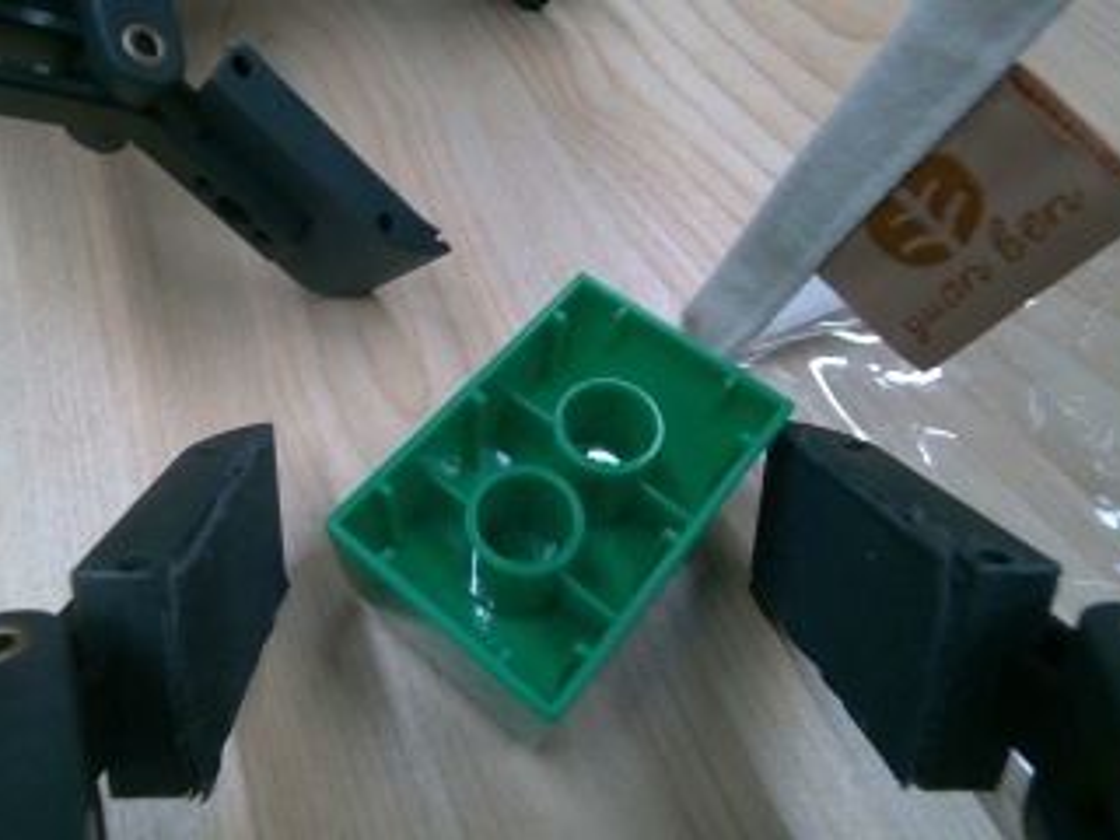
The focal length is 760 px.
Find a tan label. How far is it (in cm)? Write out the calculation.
Pixel: (1020, 197)
Opposite edges: (882, 334), (1089, 135)
Size in pixels = sqrt((1089 - 882)^2 + (334 - 135)^2) = 287 px
Physical size: about 2.9 cm
Depth = focal length * physical size / size in pixels = 760 * 2.9 / 287 = 7.7 cm
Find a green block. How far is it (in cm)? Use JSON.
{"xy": [523, 523], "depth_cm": 8.6}
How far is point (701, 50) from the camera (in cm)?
16.3
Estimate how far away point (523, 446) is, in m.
0.09
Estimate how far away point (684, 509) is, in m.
0.08
